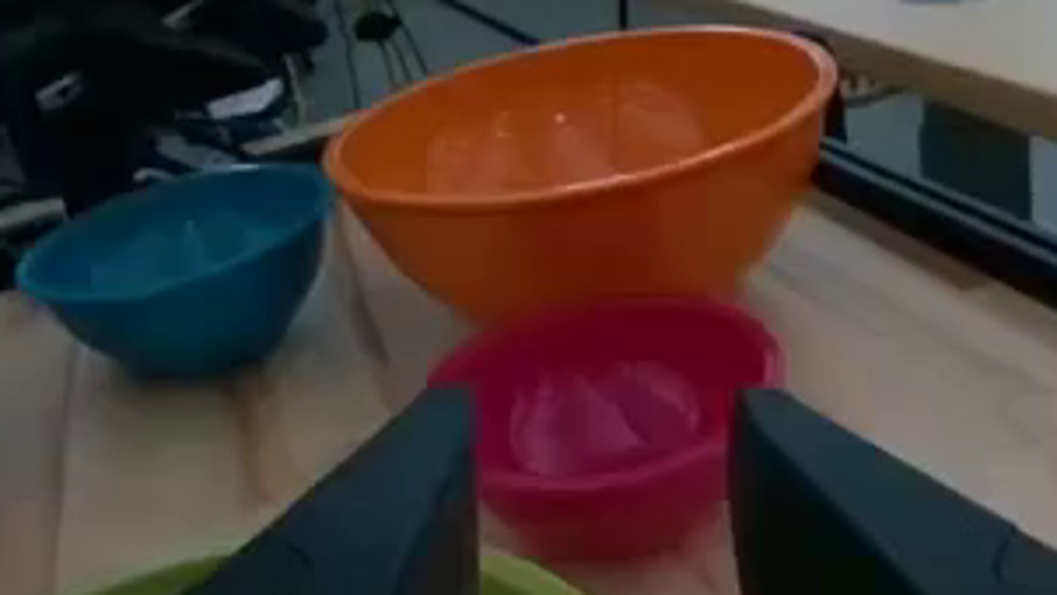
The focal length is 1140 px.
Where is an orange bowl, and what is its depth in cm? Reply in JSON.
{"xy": [572, 127], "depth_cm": 58.1}
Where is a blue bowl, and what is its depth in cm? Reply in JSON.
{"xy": [190, 292], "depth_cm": 49.3}
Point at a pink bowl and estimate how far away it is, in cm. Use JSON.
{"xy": [603, 386], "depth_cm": 40.6}
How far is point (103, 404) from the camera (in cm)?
52.8
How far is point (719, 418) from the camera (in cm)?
37.5
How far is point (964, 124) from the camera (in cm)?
64.2
